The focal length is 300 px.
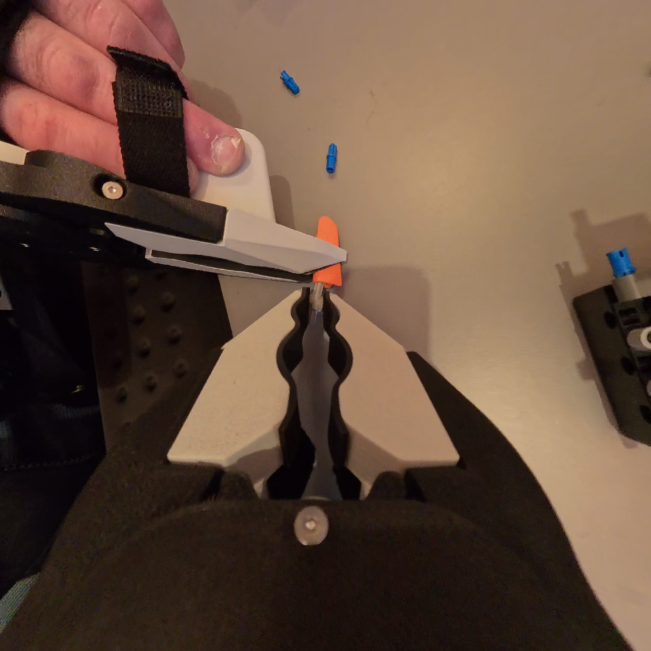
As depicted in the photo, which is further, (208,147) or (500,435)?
(208,147)

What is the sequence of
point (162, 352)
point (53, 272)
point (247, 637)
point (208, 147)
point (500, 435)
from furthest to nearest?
point (53, 272), point (162, 352), point (208, 147), point (500, 435), point (247, 637)

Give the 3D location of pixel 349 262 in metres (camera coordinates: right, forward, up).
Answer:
(0.013, 0.164, 0.036)

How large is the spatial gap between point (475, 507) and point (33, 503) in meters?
0.284

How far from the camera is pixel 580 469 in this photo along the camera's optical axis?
0.407ft

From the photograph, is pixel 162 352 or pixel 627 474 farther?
pixel 162 352

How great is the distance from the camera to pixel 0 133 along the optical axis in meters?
0.099

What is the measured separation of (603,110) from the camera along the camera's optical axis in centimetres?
13.3

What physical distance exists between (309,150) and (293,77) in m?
0.055

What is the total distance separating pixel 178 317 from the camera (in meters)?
0.173

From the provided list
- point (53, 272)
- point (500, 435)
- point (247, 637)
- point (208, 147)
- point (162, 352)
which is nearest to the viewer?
point (247, 637)

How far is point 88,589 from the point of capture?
0.042 m

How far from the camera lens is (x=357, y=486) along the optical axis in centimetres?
15.1

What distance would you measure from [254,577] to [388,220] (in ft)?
0.507

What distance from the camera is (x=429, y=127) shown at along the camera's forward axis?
157 millimetres

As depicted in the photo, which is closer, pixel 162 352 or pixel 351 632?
pixel 351 632

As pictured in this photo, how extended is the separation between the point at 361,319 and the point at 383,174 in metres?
0.098

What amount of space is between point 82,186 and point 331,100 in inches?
5.92

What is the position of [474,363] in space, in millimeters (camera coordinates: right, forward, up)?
(68, 140, -17)

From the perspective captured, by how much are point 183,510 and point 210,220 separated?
0.316ft

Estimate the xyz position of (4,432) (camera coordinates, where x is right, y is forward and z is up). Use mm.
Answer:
(-218, 196, -72)

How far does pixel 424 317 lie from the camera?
0.149 meters

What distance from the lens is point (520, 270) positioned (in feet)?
0.450
